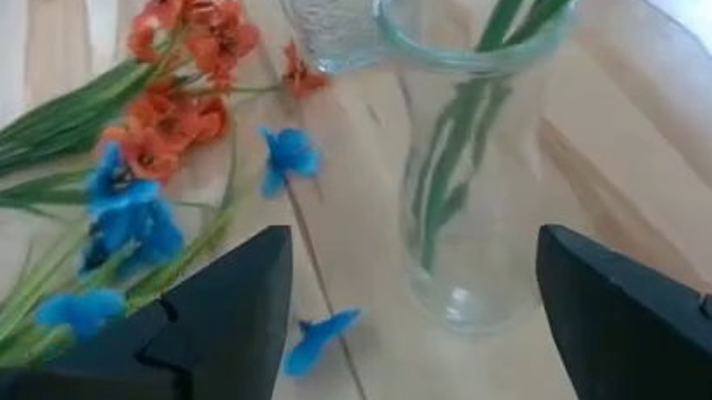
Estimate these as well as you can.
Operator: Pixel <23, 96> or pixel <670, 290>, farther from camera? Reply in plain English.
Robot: Pixel <23, 96> is more distant.
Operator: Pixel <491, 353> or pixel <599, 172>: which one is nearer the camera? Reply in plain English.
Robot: Pixel <491, 353>, by the look of it.
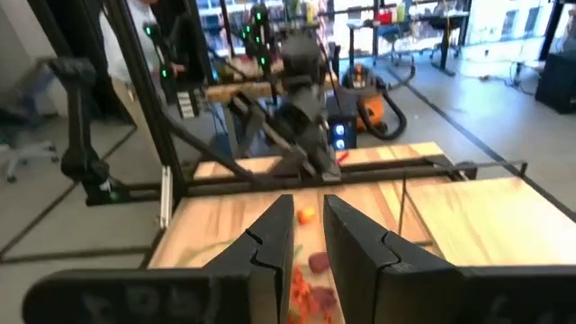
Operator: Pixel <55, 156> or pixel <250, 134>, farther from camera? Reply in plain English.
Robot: Pixel <55, 156> is more distant.
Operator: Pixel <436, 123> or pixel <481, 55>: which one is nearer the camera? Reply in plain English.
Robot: Pixel <436, 123>, by the look of it.
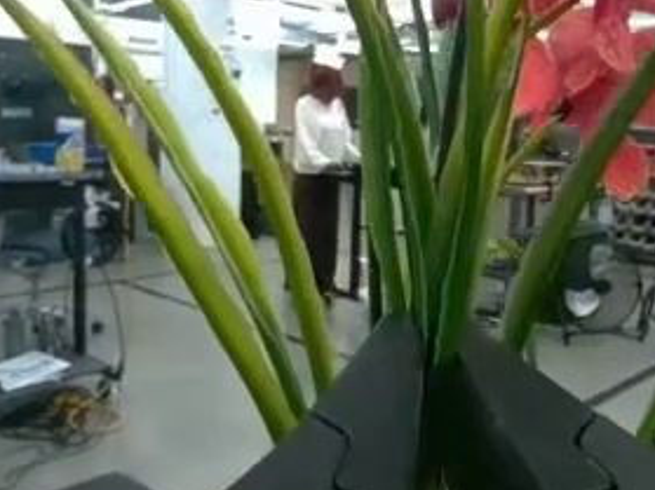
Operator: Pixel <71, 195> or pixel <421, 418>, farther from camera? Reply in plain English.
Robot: Pixel <71, 195> is more distant.
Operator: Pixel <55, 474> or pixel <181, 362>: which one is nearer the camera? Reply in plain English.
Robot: Pixel <55, 474>, by the look of it.
